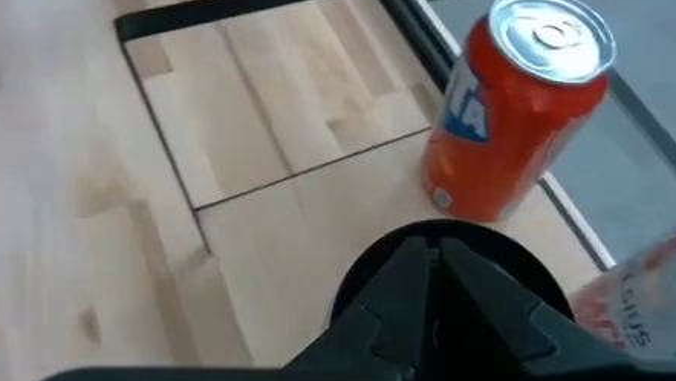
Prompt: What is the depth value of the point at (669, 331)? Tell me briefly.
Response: The z-distance from the camera to the point at (669, 331) is 146mm.

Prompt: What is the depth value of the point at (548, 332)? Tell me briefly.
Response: The z-distance from the camera to the point at (548, 332) is 64mm.

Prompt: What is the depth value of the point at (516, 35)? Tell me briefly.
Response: The z-distance from the camera to the point at (516, 35) is 190mm.

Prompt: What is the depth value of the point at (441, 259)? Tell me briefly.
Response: The z-distance from the camera to the point at (441, 259) is 96mm.

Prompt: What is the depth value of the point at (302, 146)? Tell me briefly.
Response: The z-distance from the camera to the point at (302, 146) is 358mm.

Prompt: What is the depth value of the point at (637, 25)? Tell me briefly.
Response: The z-distance from the camera to the point at (637, 25) is 1665mm.

